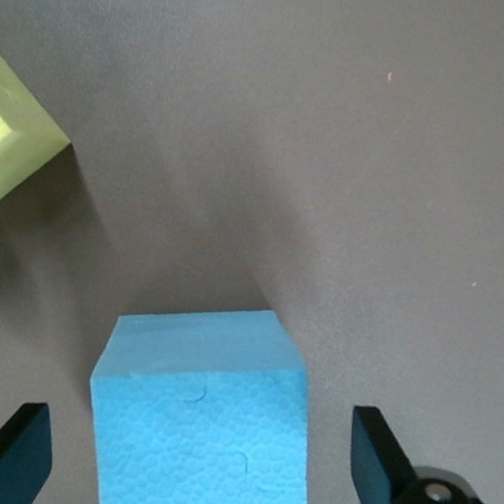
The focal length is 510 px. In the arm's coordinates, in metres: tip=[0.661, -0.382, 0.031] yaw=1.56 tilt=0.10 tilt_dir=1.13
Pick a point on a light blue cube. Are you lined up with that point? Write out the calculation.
Light blue cube: at (200, 441)
Spot straight below the gripper: (200, 435)
Offset right in the image: about 0.000 m
Offset up in the image: about 0.011 m
Image right, in the arm's axes = (cos(yaw), sin(yaw)) = (cos(1.56), sin(1.56)) = (0.011, 1.000)
Image up, in the arm's axes = (-sin(yaw), cos(yaw)) = (-1.000, 0.011)
Move = offset right * image right + offset up * image up = 0.000 * (0.011, 1.000) + 0.011 * (-1.000, 0.011) = (-0.011, 0.000) m
Target = tip + move = (0.661, -0.382) + (-0.011, 0.000) = (0.650, -0.382) m
Length of the move = sqrt((-0.011)^2 + 0.000^2) = 0.011 m
Lined up (within 0.02 m)? 0.011 < 0.02, so yes
